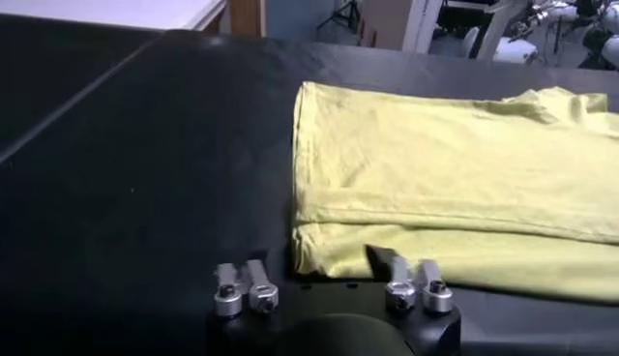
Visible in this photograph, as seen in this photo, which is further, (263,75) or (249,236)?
(263,75)

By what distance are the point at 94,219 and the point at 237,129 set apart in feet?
0.66

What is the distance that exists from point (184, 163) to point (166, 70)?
0.825 feet

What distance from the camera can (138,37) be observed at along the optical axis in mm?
611

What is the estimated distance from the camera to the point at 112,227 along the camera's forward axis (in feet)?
0.95

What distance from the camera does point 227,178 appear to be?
0.36 meters

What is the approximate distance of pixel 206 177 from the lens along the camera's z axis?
0.36m

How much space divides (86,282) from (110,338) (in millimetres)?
54

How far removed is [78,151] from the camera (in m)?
0.36

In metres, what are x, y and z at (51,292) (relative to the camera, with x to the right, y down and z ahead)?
(-0.197, 0.086, 0.240)

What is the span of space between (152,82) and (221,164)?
0.745ft

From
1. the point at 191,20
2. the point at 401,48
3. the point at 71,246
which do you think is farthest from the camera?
the point at 401,48

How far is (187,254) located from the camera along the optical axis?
0.922 ft

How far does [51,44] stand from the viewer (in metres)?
0.54

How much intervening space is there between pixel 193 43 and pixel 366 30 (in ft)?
4.29

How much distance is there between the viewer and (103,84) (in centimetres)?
47.0

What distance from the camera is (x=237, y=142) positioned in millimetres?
410

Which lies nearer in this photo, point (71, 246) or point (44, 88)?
point (71, 246)

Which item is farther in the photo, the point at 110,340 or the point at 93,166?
the point at 93,166

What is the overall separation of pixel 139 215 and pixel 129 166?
77 millimetres

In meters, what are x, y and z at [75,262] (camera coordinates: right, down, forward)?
(-0.194, 0.069, 0.260)

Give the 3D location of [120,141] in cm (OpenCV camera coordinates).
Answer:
(-22.8, -4.5, 38.0)

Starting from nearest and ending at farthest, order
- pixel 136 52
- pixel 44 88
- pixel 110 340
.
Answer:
1. pixel 110 340
2. pixel 44 88
3. pixel 136 52
